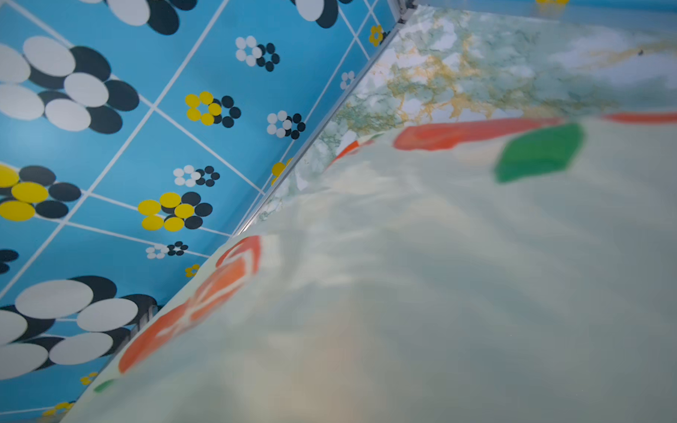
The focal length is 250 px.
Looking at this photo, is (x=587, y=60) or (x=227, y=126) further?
(x=227, y=126)

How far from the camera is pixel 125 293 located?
0.482 metres

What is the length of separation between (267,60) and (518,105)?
0.352 meters

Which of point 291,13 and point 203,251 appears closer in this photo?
point 291,13

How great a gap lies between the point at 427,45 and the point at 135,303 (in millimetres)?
654

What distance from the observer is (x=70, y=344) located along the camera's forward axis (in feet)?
1.578

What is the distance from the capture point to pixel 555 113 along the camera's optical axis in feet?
0.719

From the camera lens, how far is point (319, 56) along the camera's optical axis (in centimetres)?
43.0

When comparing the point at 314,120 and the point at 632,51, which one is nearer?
the point at 632,51

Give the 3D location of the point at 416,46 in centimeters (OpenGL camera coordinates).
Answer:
(11.6, 22.8, -35.5)

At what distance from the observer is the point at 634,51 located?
7.79 inches

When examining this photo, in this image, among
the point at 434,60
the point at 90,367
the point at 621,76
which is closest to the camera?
the point at 621,76

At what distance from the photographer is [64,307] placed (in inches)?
17.41

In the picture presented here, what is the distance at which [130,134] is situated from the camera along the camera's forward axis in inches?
14.22

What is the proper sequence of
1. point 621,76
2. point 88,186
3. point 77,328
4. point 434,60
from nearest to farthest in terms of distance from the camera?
1. point 621,76
2. point 434,60
3. point 88,186
4. point 77,328

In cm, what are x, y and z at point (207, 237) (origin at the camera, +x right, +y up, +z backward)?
(-24.9, -4.7, -50.5)

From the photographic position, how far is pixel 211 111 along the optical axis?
394 mm

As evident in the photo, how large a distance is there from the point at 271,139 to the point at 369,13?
272 millimetres

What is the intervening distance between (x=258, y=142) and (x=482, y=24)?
0.375 m

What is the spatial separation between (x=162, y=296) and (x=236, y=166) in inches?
11.53

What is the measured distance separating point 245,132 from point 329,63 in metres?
0.189

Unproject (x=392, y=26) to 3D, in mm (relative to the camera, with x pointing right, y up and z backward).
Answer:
(105, 333, -466)

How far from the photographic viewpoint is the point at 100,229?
405 millimetres
